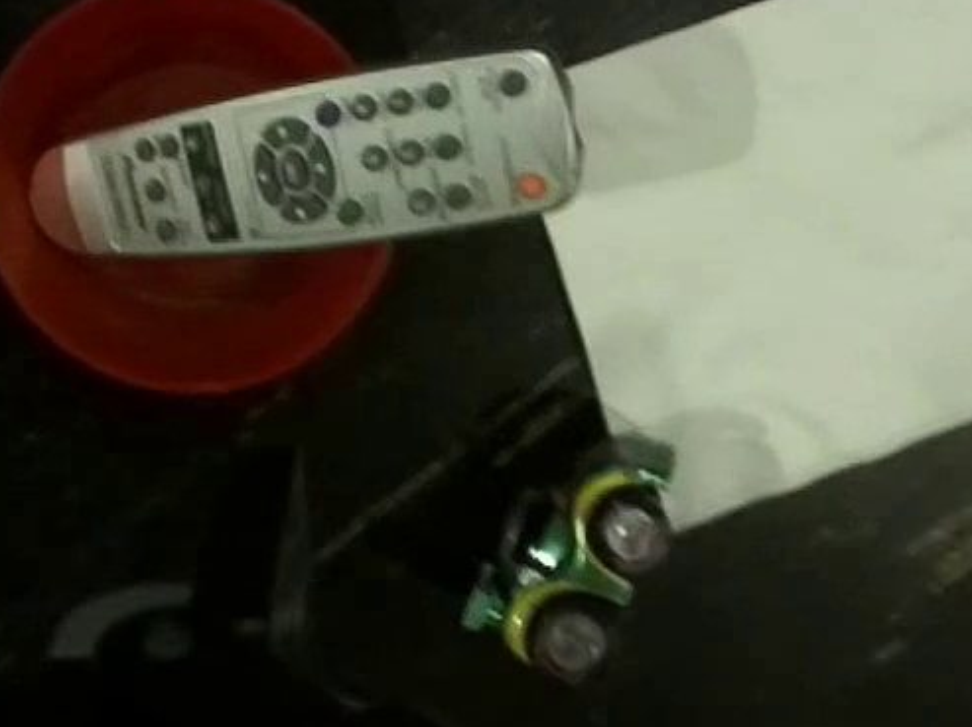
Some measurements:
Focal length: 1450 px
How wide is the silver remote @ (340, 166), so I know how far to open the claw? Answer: 4.6 centimeters
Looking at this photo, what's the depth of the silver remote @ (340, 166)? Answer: 40.4 centimeters
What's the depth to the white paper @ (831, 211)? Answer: 49.6 centimeters
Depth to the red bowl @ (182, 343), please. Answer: 44.5 centimeters
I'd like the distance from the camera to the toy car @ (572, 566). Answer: 45.4 centimeters
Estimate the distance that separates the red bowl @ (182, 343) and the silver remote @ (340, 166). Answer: 8.3 centimeters
